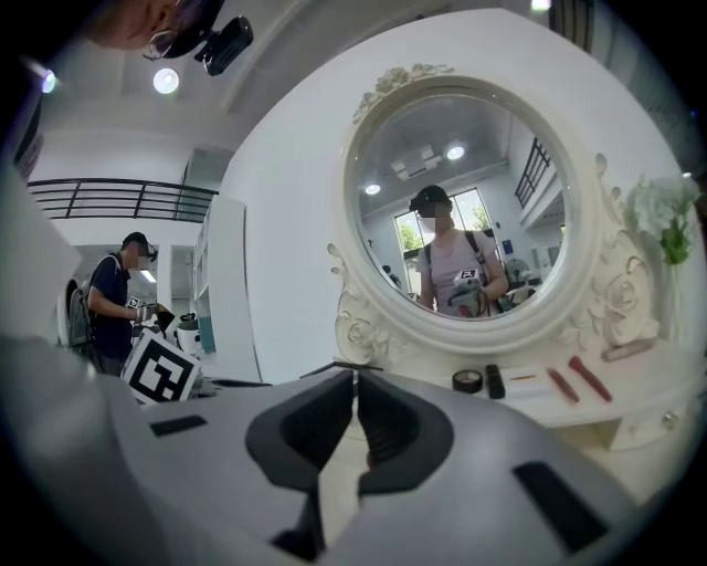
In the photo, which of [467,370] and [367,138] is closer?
[467,370]

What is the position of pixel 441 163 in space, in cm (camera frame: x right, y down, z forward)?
(18.0, -25.2, 28.2)

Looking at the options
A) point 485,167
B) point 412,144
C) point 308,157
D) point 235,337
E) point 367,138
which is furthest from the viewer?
point 235,337

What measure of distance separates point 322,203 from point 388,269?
315mm

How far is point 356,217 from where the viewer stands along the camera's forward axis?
1.284ft

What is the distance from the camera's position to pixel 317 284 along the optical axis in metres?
0.518

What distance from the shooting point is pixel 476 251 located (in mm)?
253

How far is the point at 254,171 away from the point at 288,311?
1141 mm

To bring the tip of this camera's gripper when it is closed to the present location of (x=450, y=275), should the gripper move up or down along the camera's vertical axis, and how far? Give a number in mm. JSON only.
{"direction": "up", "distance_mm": 67}

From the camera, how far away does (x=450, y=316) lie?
0.884 ft

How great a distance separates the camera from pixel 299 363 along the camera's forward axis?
2.005 ft

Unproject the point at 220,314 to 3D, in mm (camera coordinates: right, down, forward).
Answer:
(-823, 190, 850)

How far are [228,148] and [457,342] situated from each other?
196.43 inches

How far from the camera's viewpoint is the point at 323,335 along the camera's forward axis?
0.507m

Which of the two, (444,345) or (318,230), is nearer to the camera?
(444,345)

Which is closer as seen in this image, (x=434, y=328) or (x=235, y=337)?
(x=434, y=328)

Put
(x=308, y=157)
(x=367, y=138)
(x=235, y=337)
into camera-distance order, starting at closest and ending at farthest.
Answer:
(x=367, y=138) → (x=308, y=157) → (x=235, y=337)

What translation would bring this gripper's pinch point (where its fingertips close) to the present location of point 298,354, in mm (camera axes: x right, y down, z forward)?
(-216, 227, 506)

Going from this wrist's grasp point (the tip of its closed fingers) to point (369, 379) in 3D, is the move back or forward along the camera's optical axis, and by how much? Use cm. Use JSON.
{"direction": "back", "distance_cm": 1.9}

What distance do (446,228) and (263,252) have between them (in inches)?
33.53

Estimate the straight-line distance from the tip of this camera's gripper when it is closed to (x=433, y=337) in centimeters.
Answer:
21.8

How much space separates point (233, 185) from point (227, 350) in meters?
1.818

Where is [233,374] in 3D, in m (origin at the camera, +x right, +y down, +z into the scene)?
(-0.765, 0.572, 0.838)

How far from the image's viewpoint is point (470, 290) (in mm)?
258

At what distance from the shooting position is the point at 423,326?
276 millimetres

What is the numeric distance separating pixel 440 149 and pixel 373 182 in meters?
0.171

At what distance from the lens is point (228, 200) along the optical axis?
97.6cm
